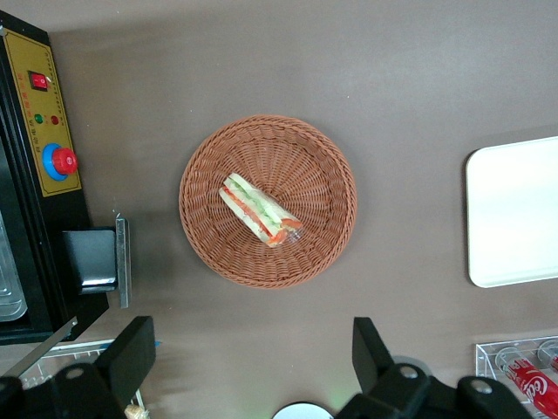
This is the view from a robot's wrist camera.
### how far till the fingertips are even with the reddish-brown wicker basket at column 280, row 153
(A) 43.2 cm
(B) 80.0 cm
(A) 43.2 cm

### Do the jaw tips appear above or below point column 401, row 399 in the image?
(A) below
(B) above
(B) above

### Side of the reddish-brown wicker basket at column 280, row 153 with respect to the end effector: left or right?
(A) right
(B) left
(A) right

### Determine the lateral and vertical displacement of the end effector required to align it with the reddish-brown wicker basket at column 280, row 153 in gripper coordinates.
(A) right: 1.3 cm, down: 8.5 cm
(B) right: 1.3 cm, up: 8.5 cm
(B) right: 1.3 cm, up: 8.5 cm

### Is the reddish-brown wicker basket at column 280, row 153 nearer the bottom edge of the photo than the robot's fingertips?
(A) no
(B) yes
(A) no

